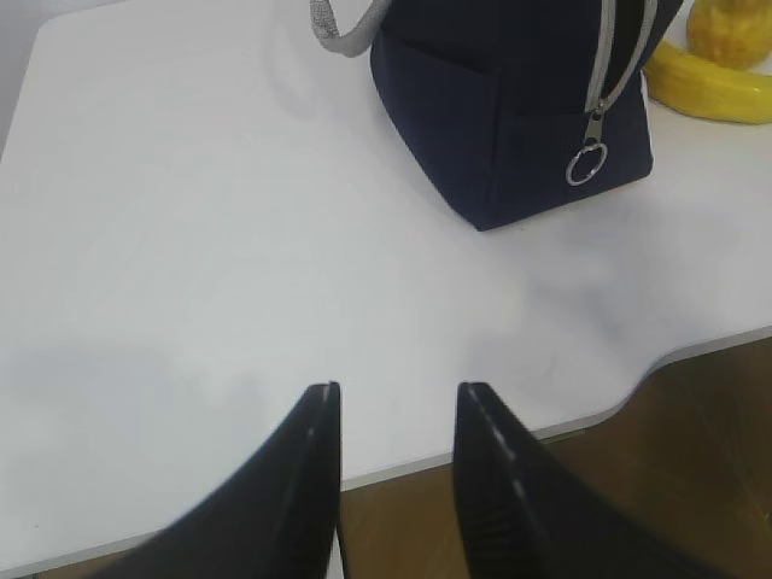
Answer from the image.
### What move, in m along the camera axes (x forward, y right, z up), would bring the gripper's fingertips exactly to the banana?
(0.328, 0.235, 0.167)

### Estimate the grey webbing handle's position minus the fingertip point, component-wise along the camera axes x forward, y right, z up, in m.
(0.261, -0.021, 0.178)

